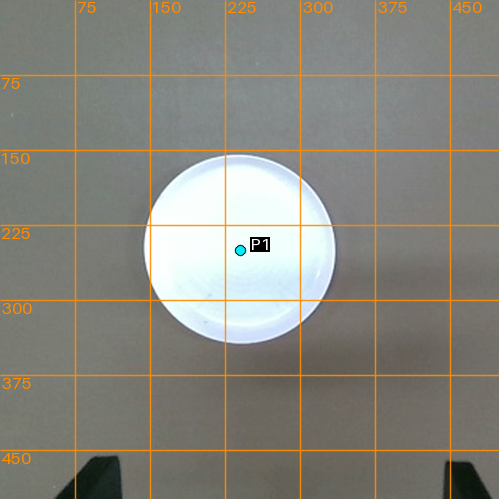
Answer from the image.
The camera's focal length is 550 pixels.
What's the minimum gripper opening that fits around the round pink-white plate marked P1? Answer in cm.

18.7

